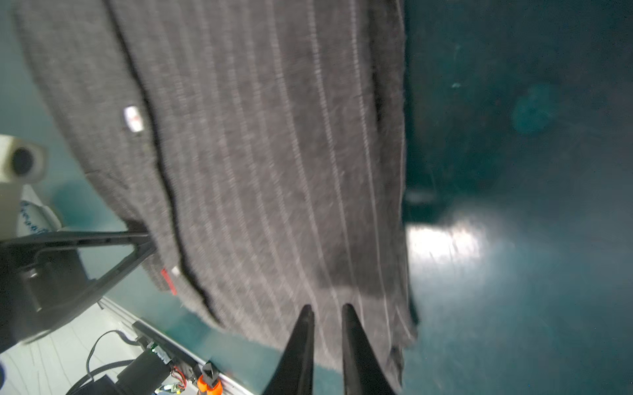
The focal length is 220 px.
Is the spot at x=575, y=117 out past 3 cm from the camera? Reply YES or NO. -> YES
